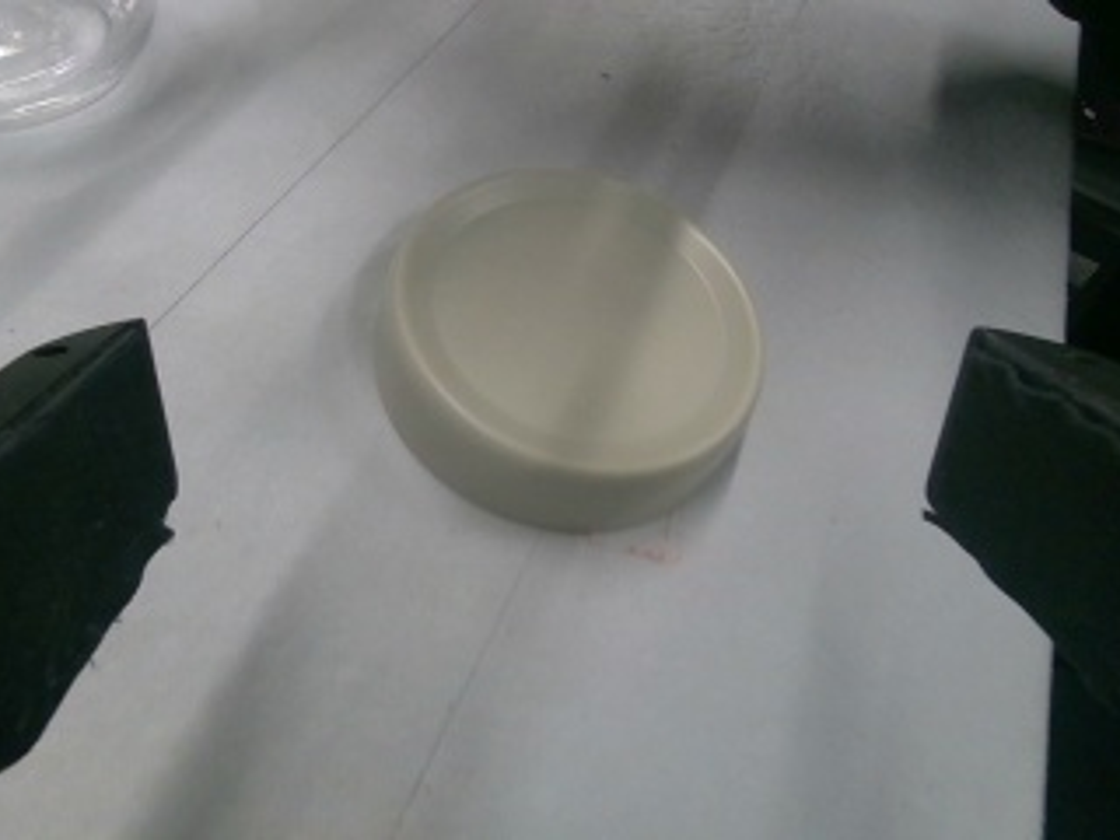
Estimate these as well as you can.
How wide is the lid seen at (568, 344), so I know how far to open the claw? 81 mm.
